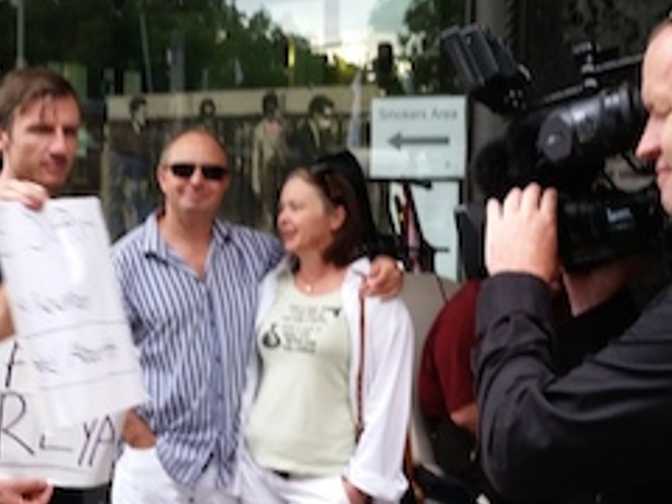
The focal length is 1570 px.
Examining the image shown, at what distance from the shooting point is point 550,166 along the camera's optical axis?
217 centimetres

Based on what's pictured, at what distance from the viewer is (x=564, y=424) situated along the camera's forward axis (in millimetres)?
1854

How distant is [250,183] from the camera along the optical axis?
7013 mm

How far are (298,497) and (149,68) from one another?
3.67 metres

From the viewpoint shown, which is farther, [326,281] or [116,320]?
[326,281]

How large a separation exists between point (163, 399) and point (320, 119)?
2721 mm

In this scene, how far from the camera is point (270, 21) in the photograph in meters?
7.01

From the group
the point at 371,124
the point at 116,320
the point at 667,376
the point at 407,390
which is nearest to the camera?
the point at 667,376

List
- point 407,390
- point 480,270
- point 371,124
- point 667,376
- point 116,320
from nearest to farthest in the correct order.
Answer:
point 667,376
point 480,270
point 116,320
point 407,390
point 371,124

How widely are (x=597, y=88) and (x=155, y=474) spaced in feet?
7.79

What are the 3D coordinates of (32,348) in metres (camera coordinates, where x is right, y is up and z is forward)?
(-0.53, -0.17, 2.77)

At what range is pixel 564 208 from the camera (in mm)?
2176

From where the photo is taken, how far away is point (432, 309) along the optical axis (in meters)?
5.89

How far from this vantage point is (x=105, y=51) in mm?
7562

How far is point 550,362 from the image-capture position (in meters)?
1.97

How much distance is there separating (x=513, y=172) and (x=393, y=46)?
4330 millimetres

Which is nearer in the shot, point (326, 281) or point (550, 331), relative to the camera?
point (550, 331)

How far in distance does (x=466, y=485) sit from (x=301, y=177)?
3.25 ft

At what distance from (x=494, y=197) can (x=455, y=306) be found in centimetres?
191

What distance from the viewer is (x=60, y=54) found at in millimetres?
7723

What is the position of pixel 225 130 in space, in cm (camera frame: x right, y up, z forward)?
(-50, 55, 713)

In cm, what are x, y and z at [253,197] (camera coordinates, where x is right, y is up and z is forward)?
(-37, 24, 700)

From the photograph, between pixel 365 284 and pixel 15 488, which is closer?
pixel 15 488
